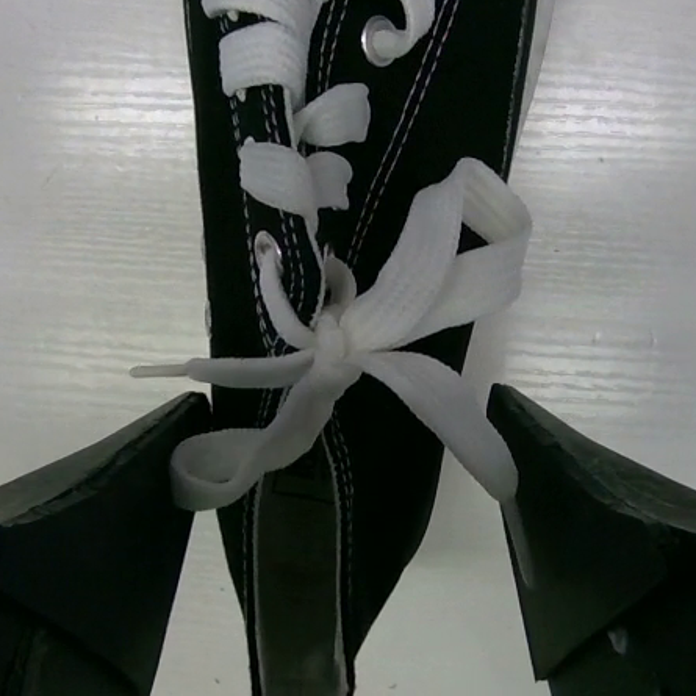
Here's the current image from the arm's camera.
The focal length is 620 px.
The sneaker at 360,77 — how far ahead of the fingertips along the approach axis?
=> 5.2 centimetres.
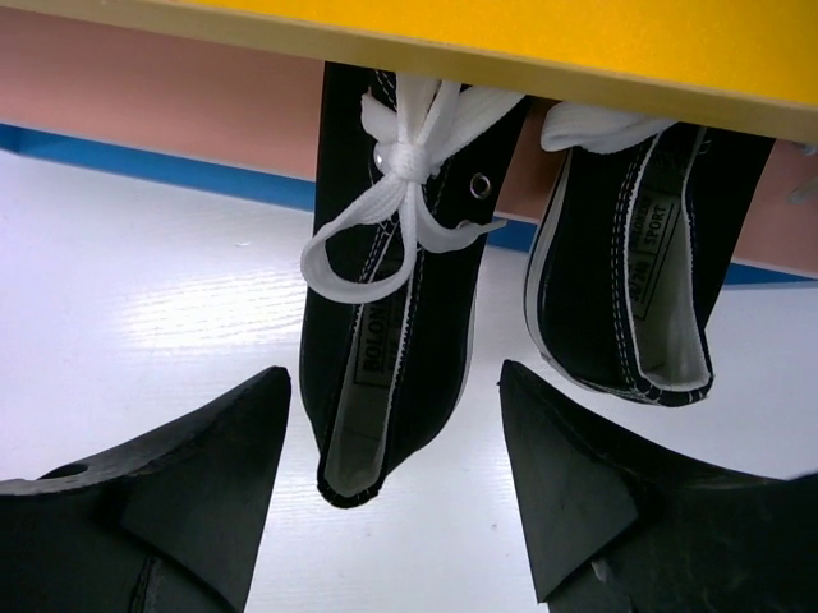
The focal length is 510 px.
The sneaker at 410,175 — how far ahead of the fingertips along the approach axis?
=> 2.2 centimetres.
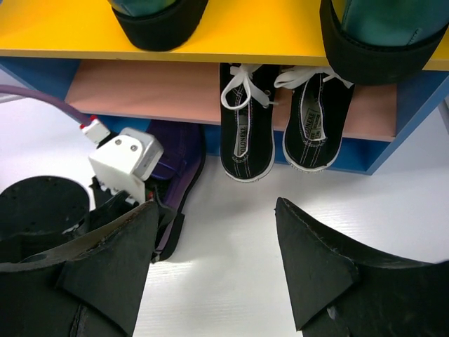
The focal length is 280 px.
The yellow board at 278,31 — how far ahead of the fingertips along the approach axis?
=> 16.4 centimetres.
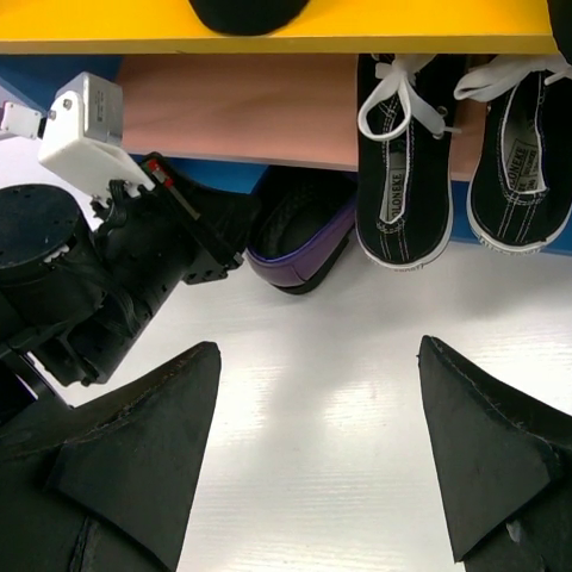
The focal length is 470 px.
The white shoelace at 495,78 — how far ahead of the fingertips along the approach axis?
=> 17.0 centimetres.
